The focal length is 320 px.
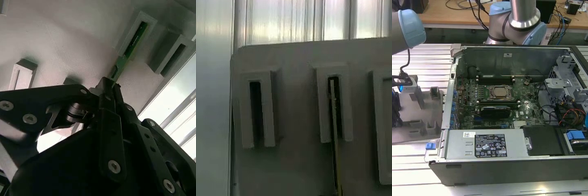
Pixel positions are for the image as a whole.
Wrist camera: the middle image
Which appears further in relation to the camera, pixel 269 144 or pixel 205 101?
pixel 205 101

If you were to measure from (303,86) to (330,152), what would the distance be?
3.8 cm

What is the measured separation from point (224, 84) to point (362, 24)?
0.083m

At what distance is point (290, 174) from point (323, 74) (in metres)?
0.056

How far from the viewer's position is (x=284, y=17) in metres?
0.176

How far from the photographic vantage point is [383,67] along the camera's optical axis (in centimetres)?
16.4

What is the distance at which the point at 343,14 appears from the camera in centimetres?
17.4

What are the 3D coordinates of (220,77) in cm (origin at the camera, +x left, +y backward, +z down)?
(4.0, -17.9, -1.1)

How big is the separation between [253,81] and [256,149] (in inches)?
1.58

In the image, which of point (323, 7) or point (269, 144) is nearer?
point (269, 144)

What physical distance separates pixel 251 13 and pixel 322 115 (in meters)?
0.069

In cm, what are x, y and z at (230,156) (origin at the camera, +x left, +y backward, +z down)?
(3.5, -18.1, 3.2)

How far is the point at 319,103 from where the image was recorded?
0.163m

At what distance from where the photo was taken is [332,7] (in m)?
0.174

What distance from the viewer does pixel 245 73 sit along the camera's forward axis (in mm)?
153

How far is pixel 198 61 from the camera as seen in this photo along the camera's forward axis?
0.587 feet

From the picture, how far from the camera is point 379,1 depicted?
173 millimetres

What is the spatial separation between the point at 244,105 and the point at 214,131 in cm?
3.5

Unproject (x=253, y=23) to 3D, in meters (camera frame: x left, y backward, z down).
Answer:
(0.022, -0.177, -0.041)

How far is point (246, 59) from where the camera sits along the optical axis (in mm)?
170
